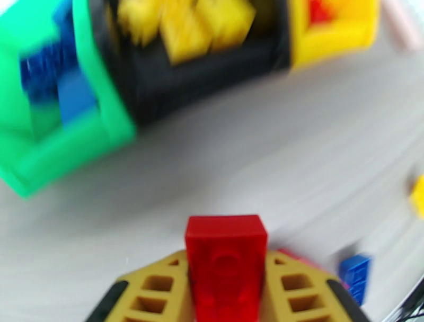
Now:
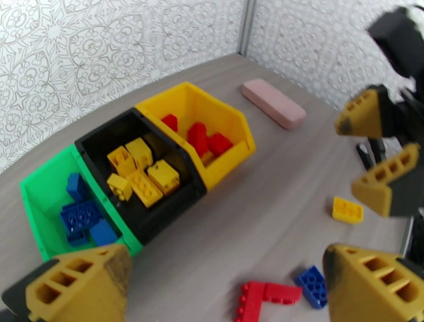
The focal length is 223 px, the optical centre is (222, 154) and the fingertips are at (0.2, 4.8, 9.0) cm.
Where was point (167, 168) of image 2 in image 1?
[233, 4]
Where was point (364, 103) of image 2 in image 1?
out of view
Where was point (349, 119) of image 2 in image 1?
out of view
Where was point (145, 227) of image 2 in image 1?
[153, 96]
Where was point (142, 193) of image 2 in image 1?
[175, 37]
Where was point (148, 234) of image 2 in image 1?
[154, 109]
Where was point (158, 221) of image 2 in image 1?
[181, 91]
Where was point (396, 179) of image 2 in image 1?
out of view
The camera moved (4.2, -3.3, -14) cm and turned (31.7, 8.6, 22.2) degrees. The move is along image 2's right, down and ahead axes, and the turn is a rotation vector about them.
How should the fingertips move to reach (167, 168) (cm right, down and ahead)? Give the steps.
Match in image 1: (233, 4)
Lens distortion: too large to triangulate
Depth by eye ≈ 32.2 cm
Right of the camera ≈ -8.2 cm
Down from the camera ≈ 2.1 cm
Offset = (right, down, depth) - fingertips = (-8.2, 2.1, 32.2) - (0.2, 4.8, 9.0) = (-8.4, -2.7, 23.2) cm
Between the fingers? no
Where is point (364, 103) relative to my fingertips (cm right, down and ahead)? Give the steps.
Match in image 1: out of view, so can't triangulate
Depth by eye ≈ 18.9 cm
Right of the camera ≈ 14.8 cm
Down from the camera ≈ -5.4 cm
Offset = (right, down, depth) - fingertips = (14.8, -5.4, 18.9) - (0.2, 4.8, 9.0) = (14.6, -10.2, 9.9) cm
Between the fingers? no
